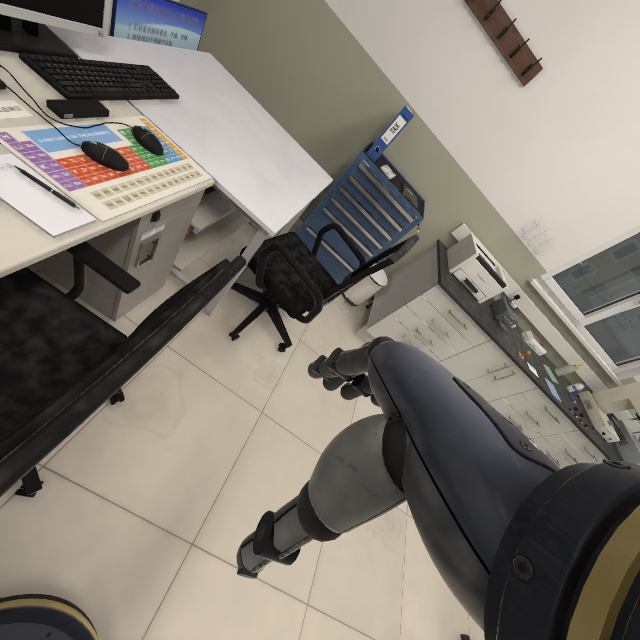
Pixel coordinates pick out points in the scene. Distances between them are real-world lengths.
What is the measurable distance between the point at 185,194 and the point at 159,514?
1.19m

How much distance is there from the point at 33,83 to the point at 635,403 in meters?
4.02

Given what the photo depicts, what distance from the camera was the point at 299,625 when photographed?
3.803ft

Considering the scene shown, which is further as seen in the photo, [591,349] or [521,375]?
[591,349]

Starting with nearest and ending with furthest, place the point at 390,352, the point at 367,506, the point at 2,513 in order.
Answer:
1. the point at 367,506
2. the point at 390,352
3. the point at 2,513

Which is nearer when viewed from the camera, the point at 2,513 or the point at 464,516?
the point at 464,516

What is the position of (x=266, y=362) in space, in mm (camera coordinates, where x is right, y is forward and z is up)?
(-331, 1691, -263)

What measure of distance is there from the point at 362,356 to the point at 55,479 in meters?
1.33

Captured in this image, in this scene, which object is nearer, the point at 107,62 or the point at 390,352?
the point at 390,352

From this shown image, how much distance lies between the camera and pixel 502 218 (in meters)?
2.07

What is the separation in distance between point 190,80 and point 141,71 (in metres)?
0.29

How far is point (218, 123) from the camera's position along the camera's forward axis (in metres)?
1.24

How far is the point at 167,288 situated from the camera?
152.6 cm

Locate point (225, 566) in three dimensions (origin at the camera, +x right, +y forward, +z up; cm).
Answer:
(-38.2, 110.4, -99.6)

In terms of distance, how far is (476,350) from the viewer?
2.05 metres

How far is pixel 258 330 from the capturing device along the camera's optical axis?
1.77 m

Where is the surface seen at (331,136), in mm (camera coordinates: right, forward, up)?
(87, 2072, 1391)

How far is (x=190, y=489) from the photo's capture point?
3.788 ft

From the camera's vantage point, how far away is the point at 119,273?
0.76 meters

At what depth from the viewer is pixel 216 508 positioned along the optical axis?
1178mm

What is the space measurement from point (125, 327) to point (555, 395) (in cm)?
296.7

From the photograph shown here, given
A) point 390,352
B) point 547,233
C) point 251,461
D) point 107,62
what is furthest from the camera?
point 547,233

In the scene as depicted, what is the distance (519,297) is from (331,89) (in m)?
2.19
